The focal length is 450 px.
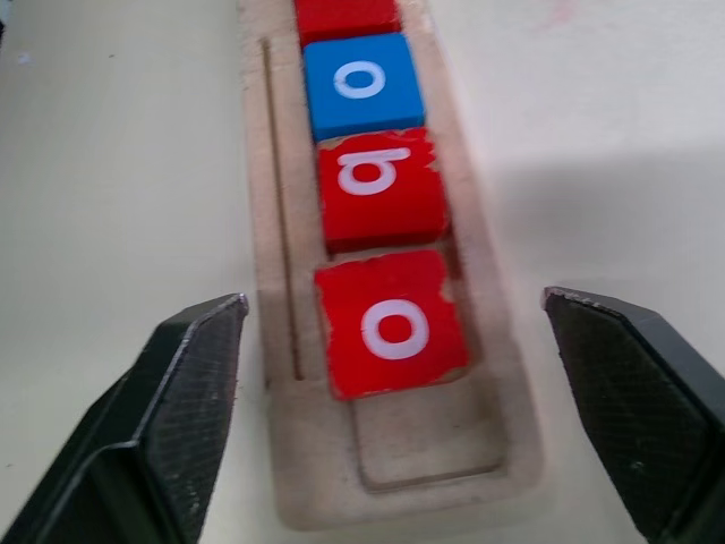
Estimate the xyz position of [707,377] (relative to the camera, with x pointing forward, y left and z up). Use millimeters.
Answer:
(62, -49, -15)

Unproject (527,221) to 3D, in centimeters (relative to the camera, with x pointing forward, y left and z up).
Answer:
(11.9, -4.5, 1.3)

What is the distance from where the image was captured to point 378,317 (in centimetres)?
10.0

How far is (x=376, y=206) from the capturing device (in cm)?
11.1

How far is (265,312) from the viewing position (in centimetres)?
11.1

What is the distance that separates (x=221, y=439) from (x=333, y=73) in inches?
3.95

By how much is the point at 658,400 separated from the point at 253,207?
0.098 metres

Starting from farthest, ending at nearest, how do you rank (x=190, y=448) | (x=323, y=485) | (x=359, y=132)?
1. (x=359, y=132)
2. (x=323, y=485)
3. (x=190, y=448)

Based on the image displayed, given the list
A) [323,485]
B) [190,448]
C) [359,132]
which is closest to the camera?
[190,448]

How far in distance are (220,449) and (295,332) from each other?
0.037 meters

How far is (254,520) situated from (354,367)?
40 millimetres

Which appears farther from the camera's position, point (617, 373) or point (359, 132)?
point (359, 132)

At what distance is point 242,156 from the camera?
130 millimetres

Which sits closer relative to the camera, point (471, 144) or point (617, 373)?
point (617, 373)

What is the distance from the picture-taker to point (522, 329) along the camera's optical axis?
4.26 inches

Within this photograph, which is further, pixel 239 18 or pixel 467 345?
pixel 239 18

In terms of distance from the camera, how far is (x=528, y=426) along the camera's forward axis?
98 mm

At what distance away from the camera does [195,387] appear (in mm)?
69

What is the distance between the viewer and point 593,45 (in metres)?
0.139

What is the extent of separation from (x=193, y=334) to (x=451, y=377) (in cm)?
5.4

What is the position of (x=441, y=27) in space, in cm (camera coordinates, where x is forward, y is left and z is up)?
(14.2, -2.7, 7.8)

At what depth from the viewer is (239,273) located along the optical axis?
119mm

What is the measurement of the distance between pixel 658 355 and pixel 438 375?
0.136 ft
